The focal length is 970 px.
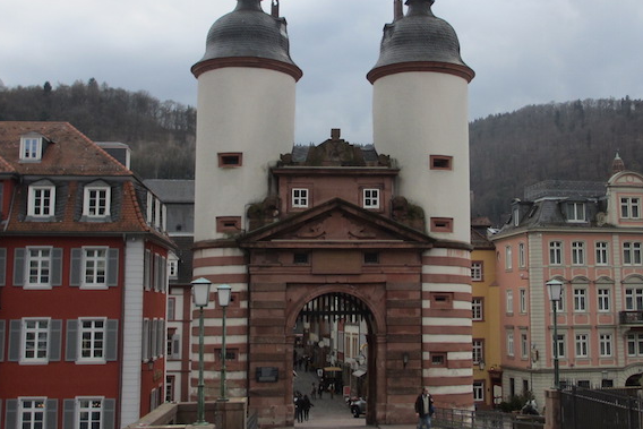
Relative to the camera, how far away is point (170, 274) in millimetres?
54160

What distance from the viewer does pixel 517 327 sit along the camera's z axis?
55163 millimetres

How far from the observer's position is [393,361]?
38.9 metres

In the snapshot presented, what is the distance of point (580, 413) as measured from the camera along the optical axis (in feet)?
61.5

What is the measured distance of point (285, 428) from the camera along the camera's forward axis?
37570 millimetres

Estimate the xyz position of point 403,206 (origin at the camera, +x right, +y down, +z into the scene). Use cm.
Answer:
(341, -33, 4017)

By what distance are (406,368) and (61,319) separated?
1341 cm

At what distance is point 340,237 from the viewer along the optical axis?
127ft

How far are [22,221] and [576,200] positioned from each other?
100 ft

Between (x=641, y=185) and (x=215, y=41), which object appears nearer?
(x=215, y=41)

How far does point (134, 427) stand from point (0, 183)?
82.6 ft

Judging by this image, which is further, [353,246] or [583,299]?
[583,299]

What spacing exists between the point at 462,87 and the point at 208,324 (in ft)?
49.1

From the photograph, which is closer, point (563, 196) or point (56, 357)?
point (56, 357)

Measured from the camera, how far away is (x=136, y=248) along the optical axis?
37434 mm

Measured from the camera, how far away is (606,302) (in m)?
53.4

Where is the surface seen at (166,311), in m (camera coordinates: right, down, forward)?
(-7.51, 4.73, 47.91)

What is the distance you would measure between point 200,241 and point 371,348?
8355 millimetres

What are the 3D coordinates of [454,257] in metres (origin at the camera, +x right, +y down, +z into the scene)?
(5.57, 1.80, 40.48)

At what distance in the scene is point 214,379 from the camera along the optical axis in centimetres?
3989

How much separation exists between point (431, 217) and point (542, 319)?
15.5 metres
